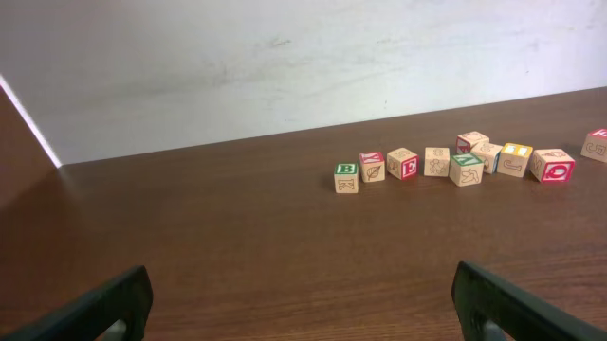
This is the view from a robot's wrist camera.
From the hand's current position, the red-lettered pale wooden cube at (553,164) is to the right.
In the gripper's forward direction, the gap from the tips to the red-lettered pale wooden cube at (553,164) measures 26 centimetres.
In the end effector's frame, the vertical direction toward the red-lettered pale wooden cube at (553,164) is down.
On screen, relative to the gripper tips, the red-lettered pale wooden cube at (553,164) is higher.
